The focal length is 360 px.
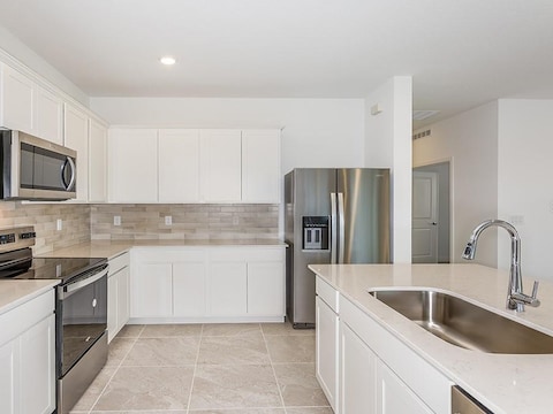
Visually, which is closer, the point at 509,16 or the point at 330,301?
the point at 330,301

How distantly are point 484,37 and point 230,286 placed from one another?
3074mm

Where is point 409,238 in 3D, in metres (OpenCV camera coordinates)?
(1.33, 0.32, 3.82)

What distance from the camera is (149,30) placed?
99.4 inches

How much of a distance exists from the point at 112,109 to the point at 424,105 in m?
3.89

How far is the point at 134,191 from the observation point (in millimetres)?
3847

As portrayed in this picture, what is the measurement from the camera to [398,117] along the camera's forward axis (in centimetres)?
380

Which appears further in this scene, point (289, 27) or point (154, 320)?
point (154, 320)

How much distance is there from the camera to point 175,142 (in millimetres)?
3885

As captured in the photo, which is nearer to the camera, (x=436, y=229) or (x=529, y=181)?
(x=529, y=181)

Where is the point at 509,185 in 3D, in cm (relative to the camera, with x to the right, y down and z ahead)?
(286, -26, 481)

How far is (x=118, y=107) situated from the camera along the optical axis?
4.12m

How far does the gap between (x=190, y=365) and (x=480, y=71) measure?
3.78 metres

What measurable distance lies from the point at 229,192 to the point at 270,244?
0.72m

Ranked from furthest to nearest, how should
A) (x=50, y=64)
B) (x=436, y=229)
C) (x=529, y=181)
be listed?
(x=436, y=229), (x=529, y=181), (x=50, y=64)

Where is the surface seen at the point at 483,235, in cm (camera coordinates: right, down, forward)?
(270, 37, 509)

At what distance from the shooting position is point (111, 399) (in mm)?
2302

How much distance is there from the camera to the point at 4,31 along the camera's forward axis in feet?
7.93

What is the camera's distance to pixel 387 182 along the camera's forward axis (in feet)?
12.4

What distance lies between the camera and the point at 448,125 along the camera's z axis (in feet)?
18.8

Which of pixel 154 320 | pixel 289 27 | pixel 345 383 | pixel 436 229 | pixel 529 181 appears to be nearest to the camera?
pixel 345 383

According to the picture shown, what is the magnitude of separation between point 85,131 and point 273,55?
6.02 feet

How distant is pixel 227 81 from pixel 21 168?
7.31 feet
